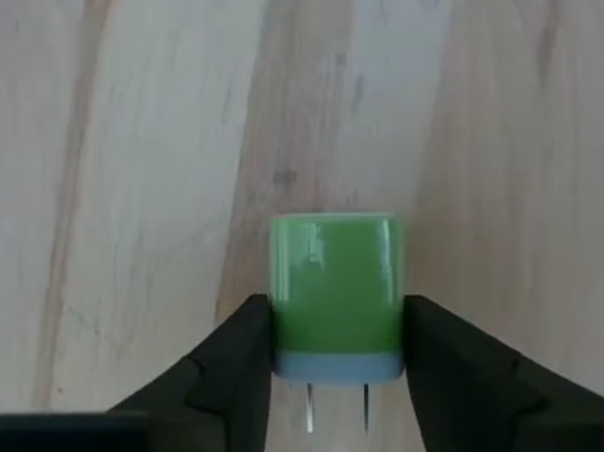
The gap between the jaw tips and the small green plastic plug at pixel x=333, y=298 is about 0.015m.
